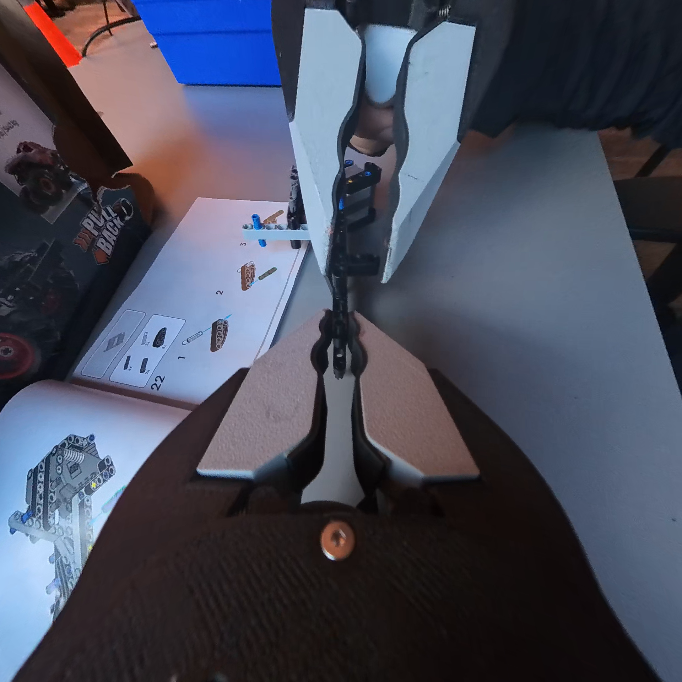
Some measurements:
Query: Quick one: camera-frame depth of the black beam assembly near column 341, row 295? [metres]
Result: 0.137
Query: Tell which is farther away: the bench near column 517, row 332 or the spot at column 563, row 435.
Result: bench near column 517, row 332
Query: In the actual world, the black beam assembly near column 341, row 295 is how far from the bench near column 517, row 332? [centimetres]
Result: 12.1
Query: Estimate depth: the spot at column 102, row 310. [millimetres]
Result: 221
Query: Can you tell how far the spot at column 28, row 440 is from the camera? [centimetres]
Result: 15.0
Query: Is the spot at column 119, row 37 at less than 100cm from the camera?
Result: yes
